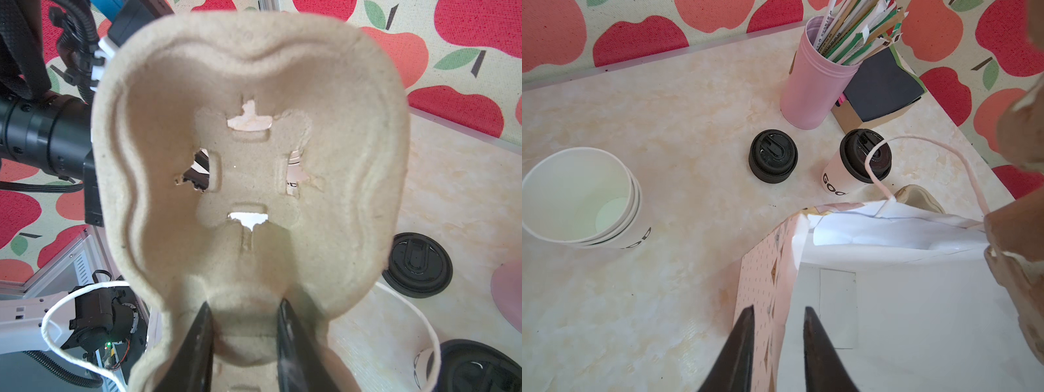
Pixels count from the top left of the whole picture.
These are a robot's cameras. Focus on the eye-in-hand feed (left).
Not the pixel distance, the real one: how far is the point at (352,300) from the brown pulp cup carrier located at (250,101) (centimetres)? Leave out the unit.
8.6
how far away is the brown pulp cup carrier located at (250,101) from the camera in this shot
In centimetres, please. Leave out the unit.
9.2
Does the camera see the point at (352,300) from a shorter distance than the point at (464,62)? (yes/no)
Yes.
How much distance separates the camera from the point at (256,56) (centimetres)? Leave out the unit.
6.9
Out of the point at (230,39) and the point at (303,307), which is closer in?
point at (230,39)
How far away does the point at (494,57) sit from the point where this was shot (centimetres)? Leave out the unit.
39.1
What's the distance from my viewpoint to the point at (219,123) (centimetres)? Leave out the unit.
11.0
